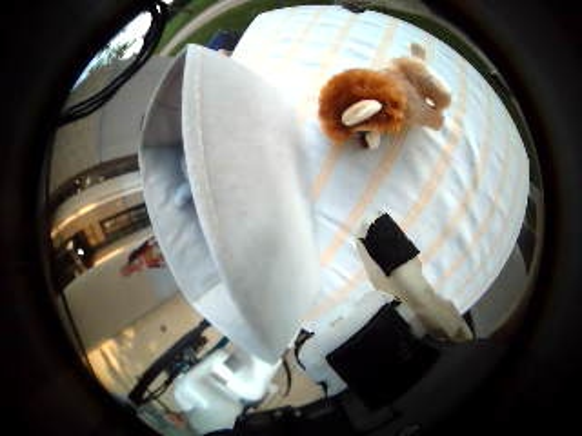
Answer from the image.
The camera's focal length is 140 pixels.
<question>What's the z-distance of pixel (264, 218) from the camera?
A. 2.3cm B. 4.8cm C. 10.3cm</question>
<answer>C.</answer>
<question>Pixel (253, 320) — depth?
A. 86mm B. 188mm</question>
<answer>A.</answer>
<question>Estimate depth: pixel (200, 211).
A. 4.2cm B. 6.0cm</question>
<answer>B.</answer>
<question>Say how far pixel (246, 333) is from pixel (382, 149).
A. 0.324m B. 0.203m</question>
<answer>A.</answer>
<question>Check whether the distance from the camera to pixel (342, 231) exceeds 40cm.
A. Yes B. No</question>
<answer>B.</answer>
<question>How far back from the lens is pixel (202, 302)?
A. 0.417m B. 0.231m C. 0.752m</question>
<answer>B.</answer>
